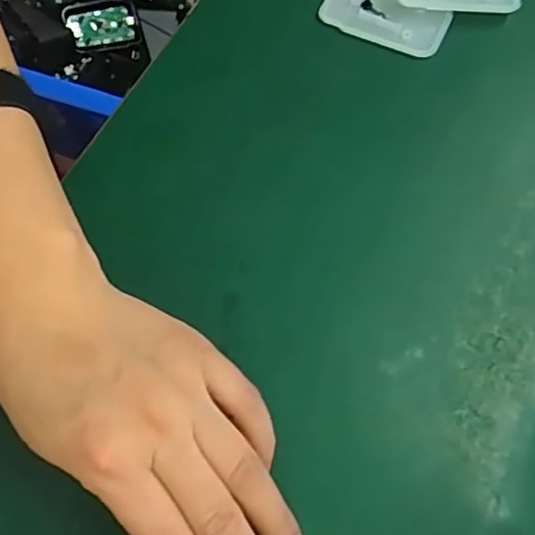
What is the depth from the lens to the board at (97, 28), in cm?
55.9
